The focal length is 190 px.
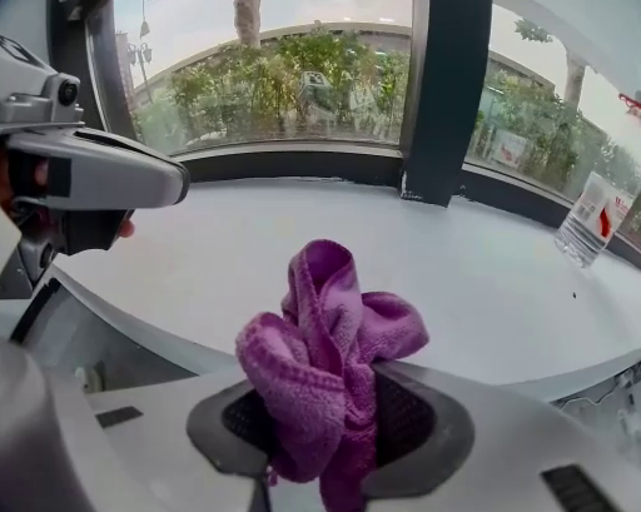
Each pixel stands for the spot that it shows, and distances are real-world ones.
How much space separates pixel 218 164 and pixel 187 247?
0.209m

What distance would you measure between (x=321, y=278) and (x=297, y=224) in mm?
138

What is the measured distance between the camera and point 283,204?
265 millimetres

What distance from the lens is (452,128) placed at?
0.585 ft

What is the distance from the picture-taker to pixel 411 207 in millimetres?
250

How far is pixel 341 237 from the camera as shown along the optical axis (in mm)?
207

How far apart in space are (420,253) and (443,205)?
0.130 metres

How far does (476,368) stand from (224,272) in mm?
233

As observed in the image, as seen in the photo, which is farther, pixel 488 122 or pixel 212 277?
pixel 488 122

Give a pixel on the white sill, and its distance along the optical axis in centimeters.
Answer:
[460, 281], 15.4 centimeters

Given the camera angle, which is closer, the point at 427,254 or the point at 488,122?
the point at 427,254

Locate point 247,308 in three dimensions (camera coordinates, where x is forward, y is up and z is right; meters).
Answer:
(0.150, -0.043, -0.061)

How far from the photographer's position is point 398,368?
2.96 inches

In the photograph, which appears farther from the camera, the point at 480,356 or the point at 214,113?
the point at 214,113

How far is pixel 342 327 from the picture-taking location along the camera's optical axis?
0.083 metres

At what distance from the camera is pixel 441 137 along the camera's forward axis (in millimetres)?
190

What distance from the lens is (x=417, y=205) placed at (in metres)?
0.252

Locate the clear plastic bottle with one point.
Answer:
[587,227]

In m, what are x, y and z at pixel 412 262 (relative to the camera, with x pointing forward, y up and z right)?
(0.176, -0.006, 0.092)
